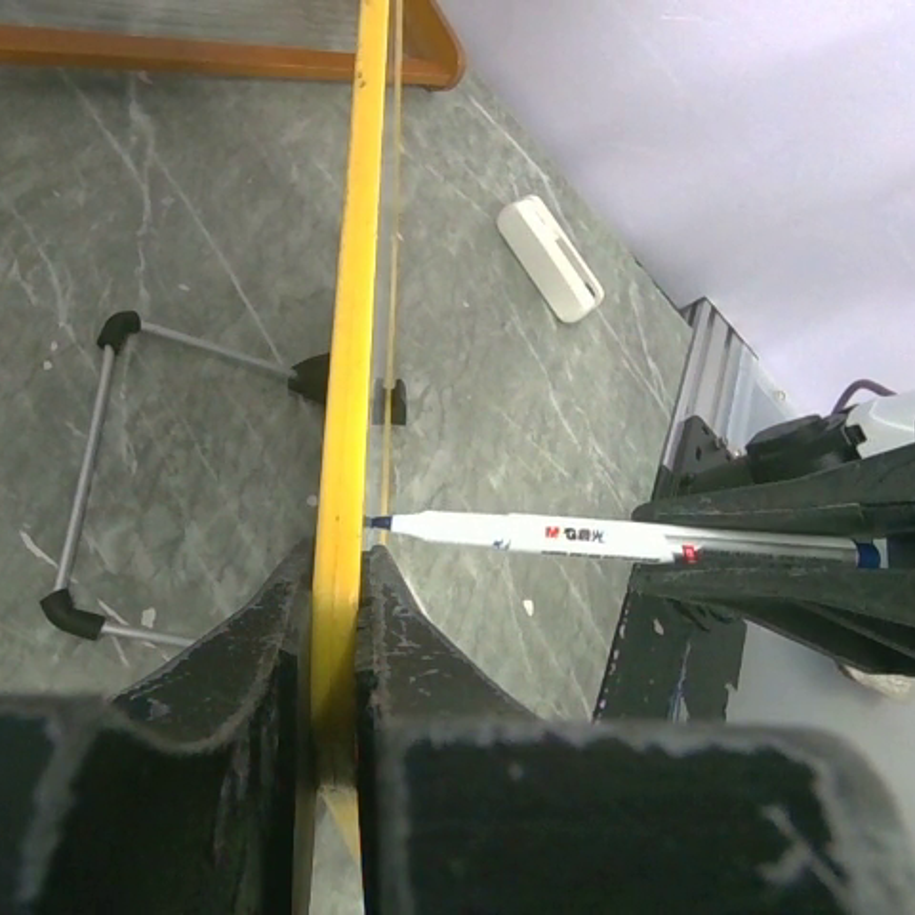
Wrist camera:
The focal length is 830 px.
1. How far is the marker from where the fingertips are?
A. 71 mm B. 139 mm C. 36 mm
A
